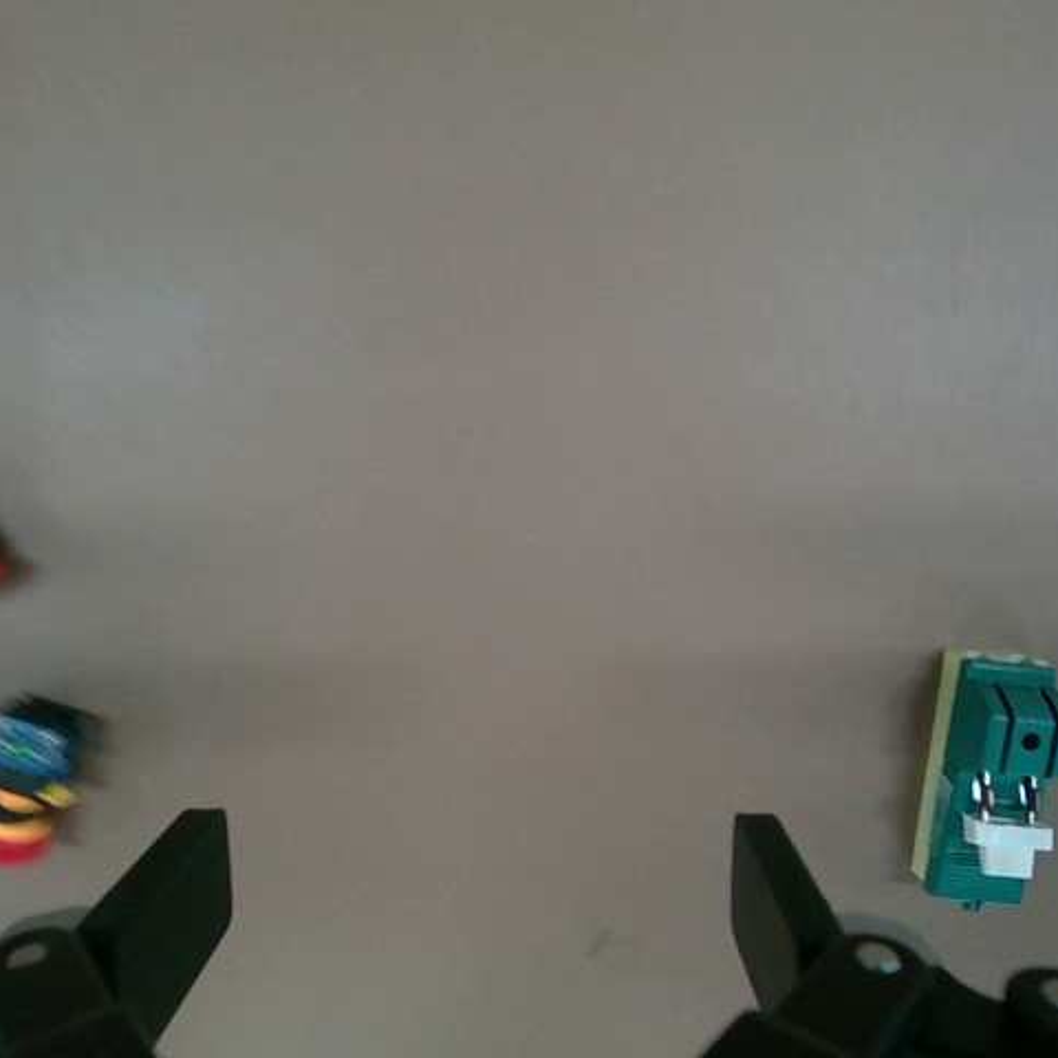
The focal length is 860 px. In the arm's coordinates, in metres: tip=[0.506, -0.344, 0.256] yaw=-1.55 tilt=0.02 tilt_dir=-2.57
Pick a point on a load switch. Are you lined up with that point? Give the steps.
Load switch: pixel (1001, 776)
Where the gripper would land: (509, 609)
Offset right in the picture ≈ 0.230 m
Offset up in the picture ≈ -0.079 m
Picture right, in the arm's axes = (cos(yaw), sin(yaw)) = (cos(-1.55), sin(-1.55)) = (0.021, -1.000)
Picture up, in the arm's axes = (-sin(yaw), cos(yaw)) = (1.000, 0.021)
Move = offset right * picture right + offset up * picture up = 0.230 * (0.021, -1.000) + (-0.079) * (1.000, 0.021) = (-0.074, -0.232) m
New position = tip + move = (0.506, -0.344) + (-0.074, -0.232) = (0.432, -0.576) m
Distance to move = sqrt((-0.074)^2 + (-0.232)^2) = 0.244 m
Lined up (within 0.02 m)? 0.244 >= 0.02, so no
